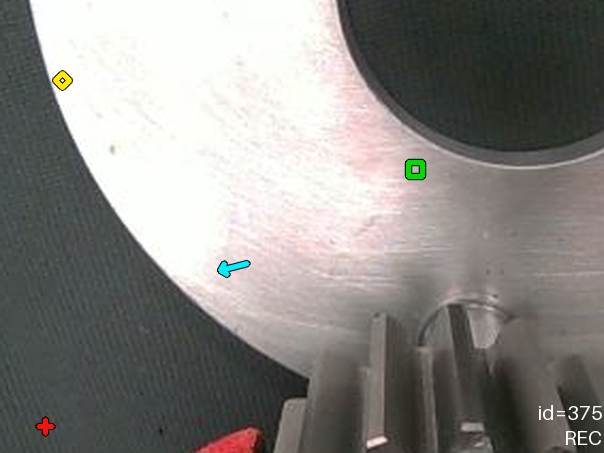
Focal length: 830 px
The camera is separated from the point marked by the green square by 5 in.
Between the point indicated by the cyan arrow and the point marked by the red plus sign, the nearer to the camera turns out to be the point indicated by the cyan arrow.
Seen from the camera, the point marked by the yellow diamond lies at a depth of 5 in.
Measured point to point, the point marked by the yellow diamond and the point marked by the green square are 2 in apart.
